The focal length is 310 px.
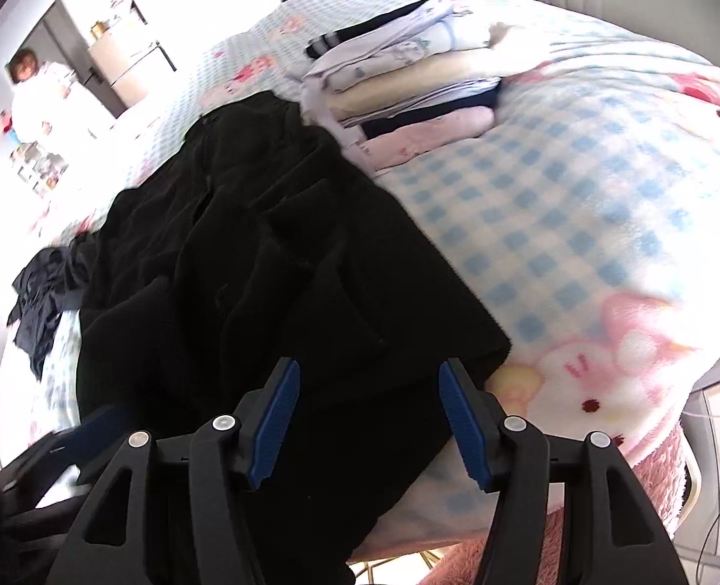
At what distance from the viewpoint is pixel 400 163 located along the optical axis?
29.3 cm

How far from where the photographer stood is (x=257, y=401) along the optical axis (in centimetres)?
9.1

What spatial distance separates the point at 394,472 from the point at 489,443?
0.092 metres

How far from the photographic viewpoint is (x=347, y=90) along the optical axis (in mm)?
284

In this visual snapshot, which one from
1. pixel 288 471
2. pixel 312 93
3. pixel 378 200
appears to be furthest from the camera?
pixel 312 93

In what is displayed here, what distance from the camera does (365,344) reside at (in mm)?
160

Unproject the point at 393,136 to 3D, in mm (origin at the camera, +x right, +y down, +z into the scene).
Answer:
(35, -167, 296)

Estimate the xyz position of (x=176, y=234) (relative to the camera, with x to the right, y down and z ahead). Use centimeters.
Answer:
(-20.9, -6.6, 29.9)

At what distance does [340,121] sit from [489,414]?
32.7 cm

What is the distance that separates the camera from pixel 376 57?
0.838 ft

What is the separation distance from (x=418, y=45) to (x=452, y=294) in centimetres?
26.9

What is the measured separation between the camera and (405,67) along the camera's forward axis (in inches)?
10.10

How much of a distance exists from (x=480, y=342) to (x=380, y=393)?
58mm

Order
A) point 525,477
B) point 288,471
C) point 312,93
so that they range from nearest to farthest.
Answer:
1. point 525,477
2. point 288,471
3. point 312,93

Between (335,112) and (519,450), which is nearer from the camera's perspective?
(519,450)

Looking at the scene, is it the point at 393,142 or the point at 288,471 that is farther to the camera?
the point at 393,142

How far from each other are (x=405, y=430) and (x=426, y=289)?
78 mm

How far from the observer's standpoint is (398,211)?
0.645ft

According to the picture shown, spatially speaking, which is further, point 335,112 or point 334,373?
point 335,112

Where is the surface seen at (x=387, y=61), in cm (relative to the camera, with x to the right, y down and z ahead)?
(2.7, -24.3, 25.4)

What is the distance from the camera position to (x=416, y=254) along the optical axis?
17.9cm

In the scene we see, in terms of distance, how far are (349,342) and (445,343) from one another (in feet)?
0.166

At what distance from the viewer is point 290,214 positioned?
209 millimetres
